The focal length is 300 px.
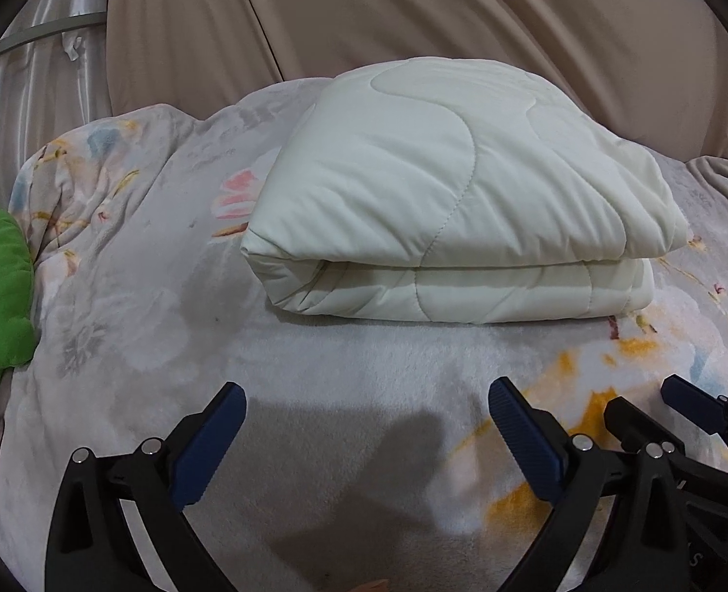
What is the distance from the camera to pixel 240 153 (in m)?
0.35

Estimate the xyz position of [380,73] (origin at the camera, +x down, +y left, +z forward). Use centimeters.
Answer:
(-15.2, -1.1, 16.2)

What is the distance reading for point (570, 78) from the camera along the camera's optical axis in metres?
0.33

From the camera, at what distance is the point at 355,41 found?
366 mm

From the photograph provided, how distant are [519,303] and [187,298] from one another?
8.52 inches

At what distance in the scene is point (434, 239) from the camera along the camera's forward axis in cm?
11.9

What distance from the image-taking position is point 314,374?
0.14 metres

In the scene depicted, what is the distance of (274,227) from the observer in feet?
0.40

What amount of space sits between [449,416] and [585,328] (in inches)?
4.35

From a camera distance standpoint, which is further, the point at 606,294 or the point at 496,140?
the point at 606,294

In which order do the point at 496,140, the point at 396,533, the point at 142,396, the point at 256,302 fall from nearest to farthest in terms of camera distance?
1. the point at 396,533
2. the point at 496,140
3. the point at 142,396
4. the point at 256,302

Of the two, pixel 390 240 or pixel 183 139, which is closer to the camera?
pixel 390 240

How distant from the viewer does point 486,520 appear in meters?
0.09

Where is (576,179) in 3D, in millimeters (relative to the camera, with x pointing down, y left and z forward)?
(-52, -95, 101)

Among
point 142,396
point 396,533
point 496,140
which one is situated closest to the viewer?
point 396,533

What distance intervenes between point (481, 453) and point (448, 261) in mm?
87

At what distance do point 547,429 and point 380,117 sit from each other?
144 millimetres

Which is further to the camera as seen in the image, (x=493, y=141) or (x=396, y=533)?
(x=493, y=141)

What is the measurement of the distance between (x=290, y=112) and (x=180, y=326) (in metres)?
0.37

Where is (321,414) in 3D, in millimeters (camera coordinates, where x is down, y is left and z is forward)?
(54, 19, 129)

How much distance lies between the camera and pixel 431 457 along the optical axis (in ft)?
0.36

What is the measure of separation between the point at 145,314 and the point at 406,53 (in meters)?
0.52

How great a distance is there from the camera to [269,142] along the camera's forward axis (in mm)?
358
